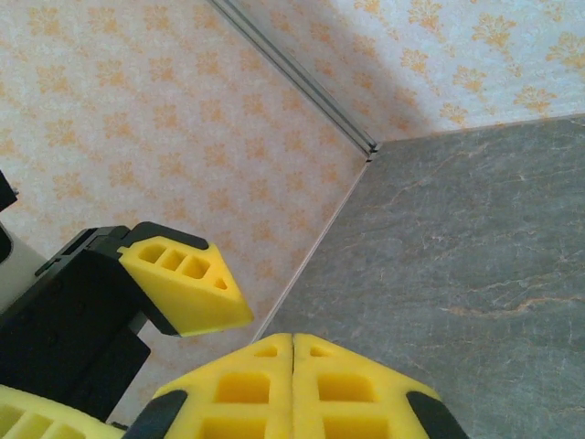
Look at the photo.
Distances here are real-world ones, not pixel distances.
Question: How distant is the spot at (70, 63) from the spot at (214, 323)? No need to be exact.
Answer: about 0.69 m

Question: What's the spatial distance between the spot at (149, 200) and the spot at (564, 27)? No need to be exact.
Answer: about 0.70 m

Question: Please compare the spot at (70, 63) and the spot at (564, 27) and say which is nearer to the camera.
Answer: the spot at (564, 27)

